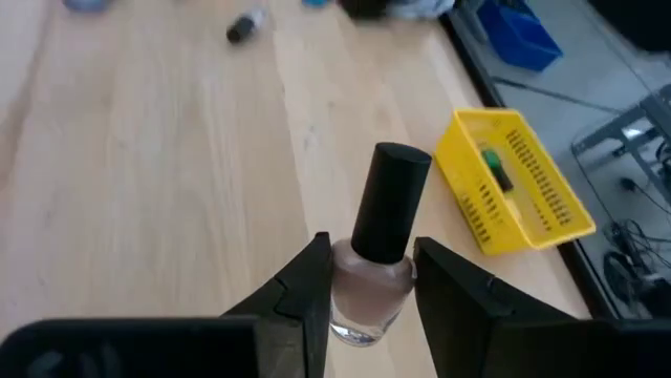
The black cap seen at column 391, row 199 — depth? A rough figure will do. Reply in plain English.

Seen from the camera, the black cap seen at column 391, row 199 lies at a depth of 9 cm.

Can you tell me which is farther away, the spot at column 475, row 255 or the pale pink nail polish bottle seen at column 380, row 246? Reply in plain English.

When the spot at column 475, row 255 and the pale pink nail polish bottle seen at column 380, row 246 are compared by camera distance, the farther is the spot at column 475, row 255.

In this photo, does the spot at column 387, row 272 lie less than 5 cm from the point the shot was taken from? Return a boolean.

false

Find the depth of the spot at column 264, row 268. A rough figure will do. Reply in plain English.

From the viewpoint of this photo, the spot at column 264, row 268 is 24 cm away.

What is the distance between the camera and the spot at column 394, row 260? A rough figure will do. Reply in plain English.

The spot at column 394, row 260 is at a depth of 10 cm.

